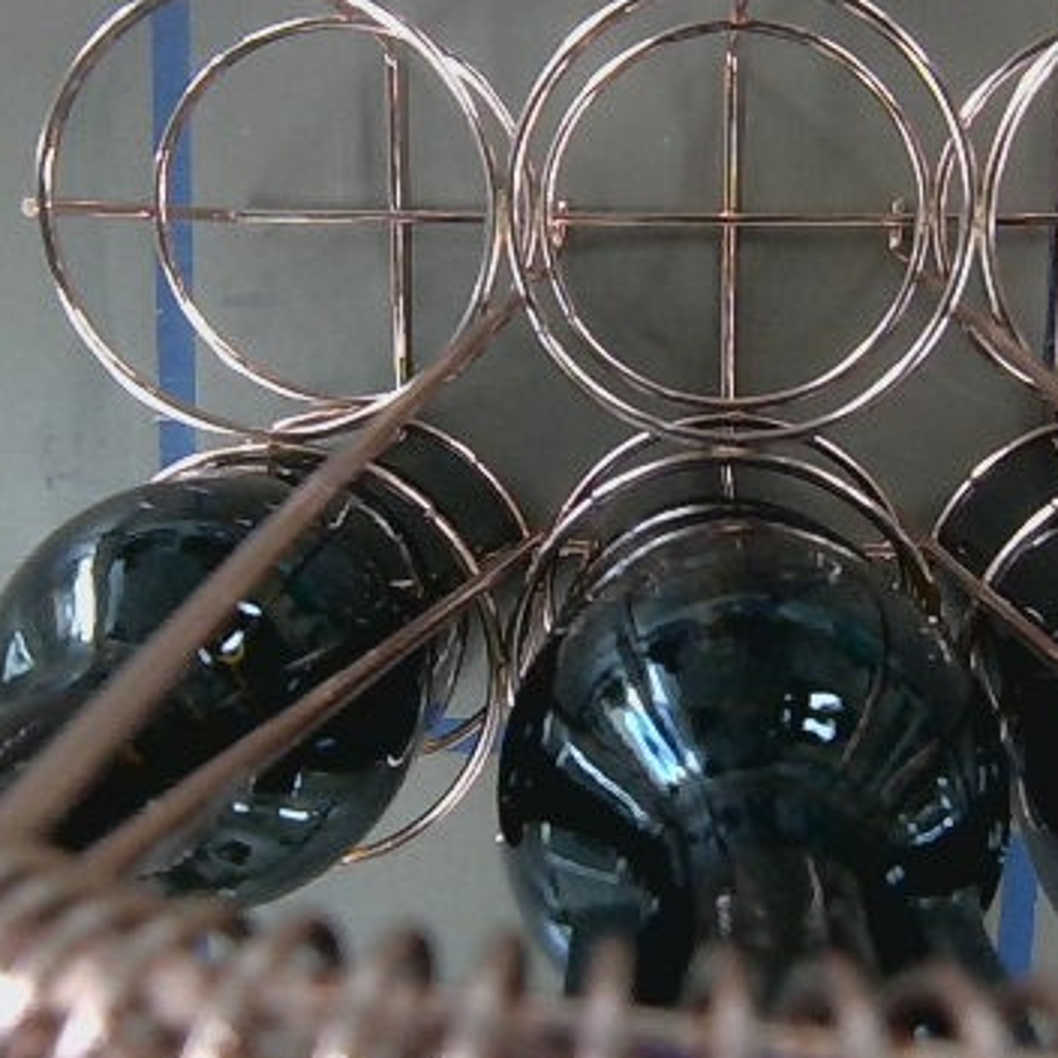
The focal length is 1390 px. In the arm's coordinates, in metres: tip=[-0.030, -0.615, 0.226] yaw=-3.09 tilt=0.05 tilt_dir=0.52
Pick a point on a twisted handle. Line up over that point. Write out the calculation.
Twisted handle: pixel (608, 1050)
Spot straight below the gripper: (753, 597)
Gap right in the picture ≈ -0.015 m
Gap up in the picture ≈ 0.020 m (as if seen from straight overhead; perspective puts the point's pixel below the landing spot)
Picture right, in the arm's axes = (cos(yaw), sin(yaw)) = (cos(-3.09), sin(-3.09)) = (-0.999, -0.052)
Picture up, in the arm's axes = (-sin(yaw), cos(yaw)) = (0.052, -0.999)
Move = gap right * picture right + gap up * picture up = -0.015 * (-0.999, -0.052) + 0.020 * (0.052, -0.999) = (0.016, -0.019) m
Goal = tip + move = (-0.030, -0.615) + (0.016, -0.019) = (-0.014, -0.634) m
Length of the move = sqrt(0.016^2 + (-0.019)^2) = 0.025 m
Lined up already (within 0.02 m)? 0.025 >= 0.02, so no
